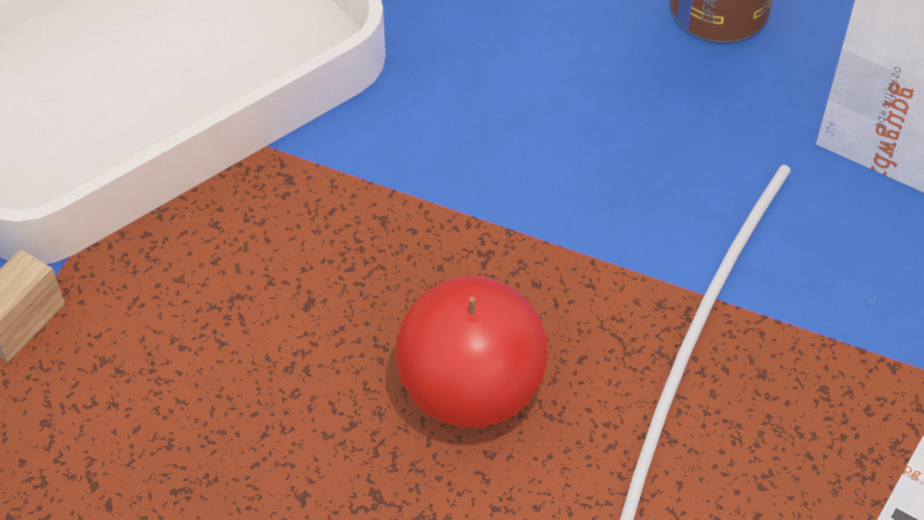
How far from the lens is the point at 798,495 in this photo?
2.317 ft

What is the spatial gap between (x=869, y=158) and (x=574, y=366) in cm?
18.9

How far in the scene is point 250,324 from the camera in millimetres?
758

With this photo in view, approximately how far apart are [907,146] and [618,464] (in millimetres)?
216

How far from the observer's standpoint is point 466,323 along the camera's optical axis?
68.5 cm

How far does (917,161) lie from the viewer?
790 mm

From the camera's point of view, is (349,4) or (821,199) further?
(349,4)

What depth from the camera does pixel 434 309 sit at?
0.693 m

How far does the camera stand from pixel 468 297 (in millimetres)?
694

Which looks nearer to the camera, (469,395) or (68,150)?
(469,395)

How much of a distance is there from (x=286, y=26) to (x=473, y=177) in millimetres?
139

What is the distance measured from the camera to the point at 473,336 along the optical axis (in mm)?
683

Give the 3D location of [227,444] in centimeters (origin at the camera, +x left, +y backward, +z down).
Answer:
(10.3, -72.1, 8.1)

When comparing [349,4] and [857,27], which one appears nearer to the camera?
[857,27]

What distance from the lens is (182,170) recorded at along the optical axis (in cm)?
79.1

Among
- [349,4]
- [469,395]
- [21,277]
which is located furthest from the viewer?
[349,4]

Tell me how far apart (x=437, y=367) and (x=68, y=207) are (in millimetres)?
198

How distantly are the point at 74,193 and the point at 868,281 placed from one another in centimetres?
37.3

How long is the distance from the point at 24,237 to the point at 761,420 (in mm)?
347

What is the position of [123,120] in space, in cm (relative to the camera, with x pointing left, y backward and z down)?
(17.1, -82.6, -7.0)

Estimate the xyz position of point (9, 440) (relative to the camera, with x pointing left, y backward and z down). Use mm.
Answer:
(199, -722, 80)

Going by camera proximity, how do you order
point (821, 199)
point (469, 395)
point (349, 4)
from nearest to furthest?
point (469, 395), point (821, 199), point (349, 4)

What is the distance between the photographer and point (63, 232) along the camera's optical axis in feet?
2.511
